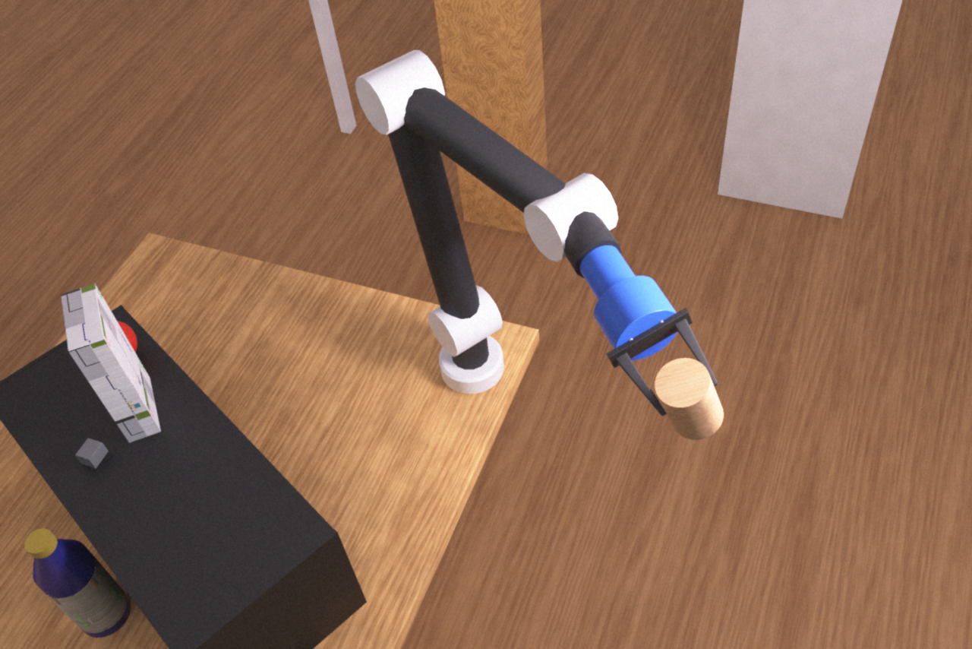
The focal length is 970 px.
Let's figure out how wide the cylinder is. Reply in plain English. I'd put it at 0.047 m.
Work out how far the bottle at (77, 584) is from the cylinder at (689, 398). Reply in plain English. I get 0.724 m.
Which would the camera see as farther away: the cylinder or the block at (91, 453)? Reply in plain English. The block is further.
Tell me the distance from the viewpoint to the box at (109, 362). Reply in plain English. Its depth is about 1.051 m.
What's the spatial distance between the block at (91, 453) and the box at (109, 362)? Reply in plain English. Roughly 0.141 m.
